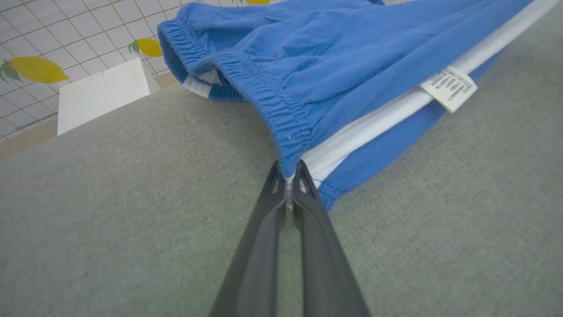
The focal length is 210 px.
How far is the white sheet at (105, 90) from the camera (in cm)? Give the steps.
Actual size: about 25.1 cm
Edge pixels: (58, 112), (149, 71)
Apparent size = sqrt((149 - 58)^2 + (112 - 71)^2) = 100 px
Depth = focal length * actual size / apparent size = 210 * 25.1 / 100 = 52.7 cm
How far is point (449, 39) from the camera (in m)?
0.14
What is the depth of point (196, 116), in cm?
17.1
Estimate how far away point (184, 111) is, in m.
0.18
